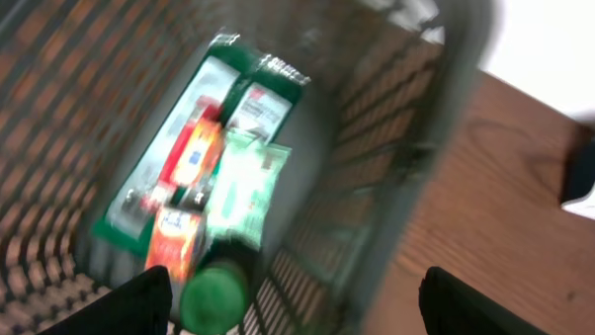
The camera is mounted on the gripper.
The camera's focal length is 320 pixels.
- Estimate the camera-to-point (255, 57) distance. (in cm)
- 44.3 cm
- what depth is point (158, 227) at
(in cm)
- 36.2 cm
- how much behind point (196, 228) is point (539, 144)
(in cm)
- 16.0 cm
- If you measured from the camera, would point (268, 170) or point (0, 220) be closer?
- Point (0, 220)
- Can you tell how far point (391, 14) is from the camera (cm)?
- 28.2 cm
